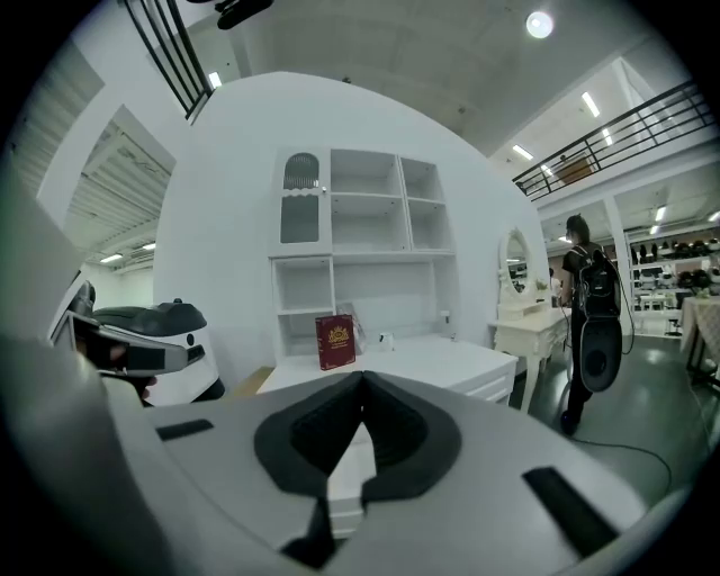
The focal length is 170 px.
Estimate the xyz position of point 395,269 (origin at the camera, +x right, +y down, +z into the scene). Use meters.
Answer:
(0.214, -0.117, 1.122)

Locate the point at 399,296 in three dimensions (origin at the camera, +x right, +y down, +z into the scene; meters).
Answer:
(0.243, 0.065, 1.117)

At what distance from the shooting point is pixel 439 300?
3.679 ft

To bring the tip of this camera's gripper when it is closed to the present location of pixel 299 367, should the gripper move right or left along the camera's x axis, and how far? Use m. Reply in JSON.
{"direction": "left", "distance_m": 0.284}

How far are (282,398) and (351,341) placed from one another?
72.2cm

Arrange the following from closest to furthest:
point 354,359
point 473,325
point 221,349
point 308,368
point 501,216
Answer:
point 308,368 < point 354,359 < point 221,349 < point 473,325 < point 501,216

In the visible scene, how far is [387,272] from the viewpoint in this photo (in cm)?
111.0

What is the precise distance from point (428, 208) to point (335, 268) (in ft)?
2.35

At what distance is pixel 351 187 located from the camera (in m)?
1.07

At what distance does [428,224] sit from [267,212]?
3.653ft

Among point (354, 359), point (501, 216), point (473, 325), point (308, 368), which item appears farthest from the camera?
point (501, 216)

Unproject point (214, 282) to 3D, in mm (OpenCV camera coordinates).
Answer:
(-975, -25, 893)

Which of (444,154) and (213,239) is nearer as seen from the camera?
(213,239)

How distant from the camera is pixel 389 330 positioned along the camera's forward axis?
108.9 cm

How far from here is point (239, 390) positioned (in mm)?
585

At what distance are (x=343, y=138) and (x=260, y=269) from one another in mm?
1173

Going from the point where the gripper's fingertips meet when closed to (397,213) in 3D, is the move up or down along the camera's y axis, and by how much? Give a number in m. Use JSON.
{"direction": "up", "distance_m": 0.495}

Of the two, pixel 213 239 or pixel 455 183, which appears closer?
pixel 213 239

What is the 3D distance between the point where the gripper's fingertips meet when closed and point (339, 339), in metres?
0.65

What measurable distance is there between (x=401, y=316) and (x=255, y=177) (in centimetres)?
141.8

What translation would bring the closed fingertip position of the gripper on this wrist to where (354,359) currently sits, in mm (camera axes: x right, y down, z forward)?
(-34, 291, 655)

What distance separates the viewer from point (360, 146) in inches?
43.44

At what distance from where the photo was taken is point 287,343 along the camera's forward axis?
856 mm

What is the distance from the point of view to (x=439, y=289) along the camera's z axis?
111.7 centimetres

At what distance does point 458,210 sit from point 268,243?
1.43 m

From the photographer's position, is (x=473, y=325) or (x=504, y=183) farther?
(x=504, y=183)

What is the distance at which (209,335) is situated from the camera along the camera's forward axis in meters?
0.87
